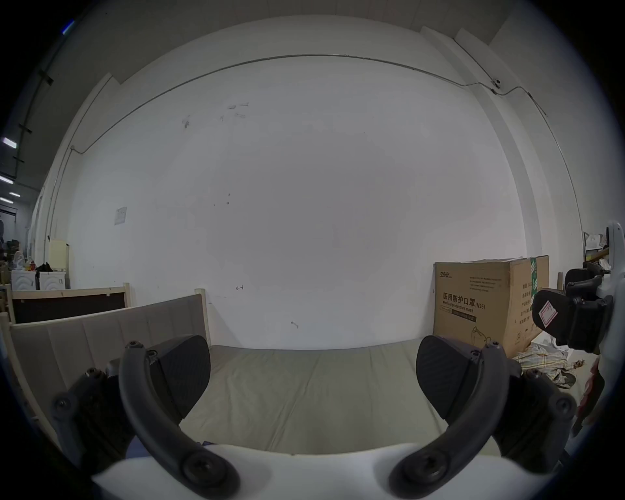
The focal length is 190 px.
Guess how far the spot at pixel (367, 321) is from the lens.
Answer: That's 1033 millimeters.
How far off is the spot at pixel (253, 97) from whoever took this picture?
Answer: The depth is 1189 millimeters.
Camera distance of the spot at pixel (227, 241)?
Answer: About 1089 millimeters from the camera.
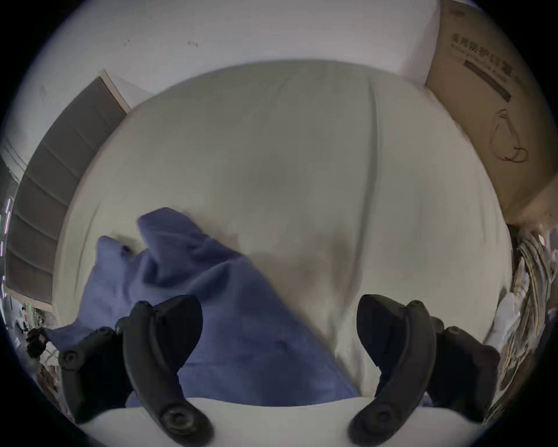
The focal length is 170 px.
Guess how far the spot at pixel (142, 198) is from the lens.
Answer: That's 191 millimeters.
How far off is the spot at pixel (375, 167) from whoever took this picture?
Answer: The depth is 165 millimeters.
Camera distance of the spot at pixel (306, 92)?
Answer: About 246 millimeters from the camera.
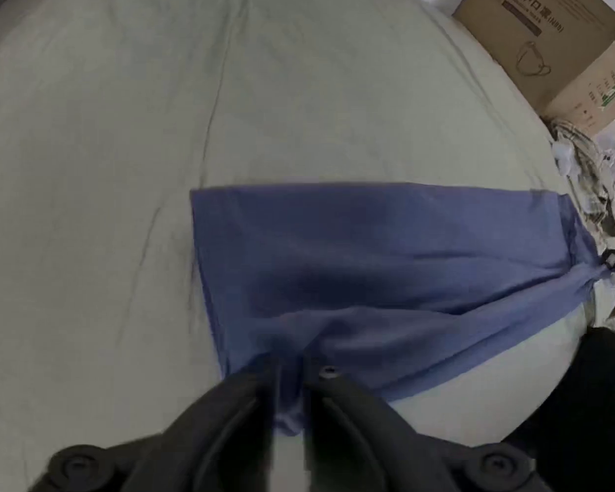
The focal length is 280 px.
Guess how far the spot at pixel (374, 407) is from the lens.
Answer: That's 70 millimeters.
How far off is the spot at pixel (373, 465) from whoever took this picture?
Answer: The depth is 51 millimeters.
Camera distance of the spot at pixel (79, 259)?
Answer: About 134 millimeters from the camera.
